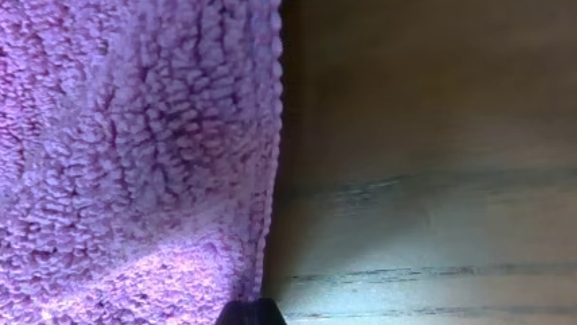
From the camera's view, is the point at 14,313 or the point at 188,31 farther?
the point at 14,313

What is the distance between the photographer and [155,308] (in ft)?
0.331

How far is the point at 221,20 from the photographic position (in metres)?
0.063

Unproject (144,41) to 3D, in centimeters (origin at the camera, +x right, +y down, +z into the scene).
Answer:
(-2.2, -1.9, 6.5)

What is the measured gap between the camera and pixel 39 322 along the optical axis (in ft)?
0.350

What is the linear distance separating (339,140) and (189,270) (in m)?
0.043

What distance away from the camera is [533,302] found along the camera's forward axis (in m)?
0.086

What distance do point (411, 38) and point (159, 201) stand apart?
5.1cm

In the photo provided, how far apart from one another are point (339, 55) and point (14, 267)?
87 mm

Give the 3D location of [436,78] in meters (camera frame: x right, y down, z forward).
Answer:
(0.021, -0.012, 0.067)

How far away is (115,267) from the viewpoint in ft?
0.303

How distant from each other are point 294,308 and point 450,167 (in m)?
0.046

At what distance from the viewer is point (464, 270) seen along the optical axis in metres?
0.085

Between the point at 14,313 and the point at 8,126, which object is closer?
the point at 8,126

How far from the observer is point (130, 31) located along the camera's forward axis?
6.5 centimetres

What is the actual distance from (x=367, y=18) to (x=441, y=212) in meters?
0.036

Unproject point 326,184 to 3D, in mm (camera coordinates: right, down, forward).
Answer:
(7, 4, 78)

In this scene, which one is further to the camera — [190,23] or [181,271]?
[181,271]

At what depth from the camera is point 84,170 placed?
79mm

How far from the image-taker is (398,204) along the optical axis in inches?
3.10

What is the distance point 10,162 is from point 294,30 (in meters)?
0.063
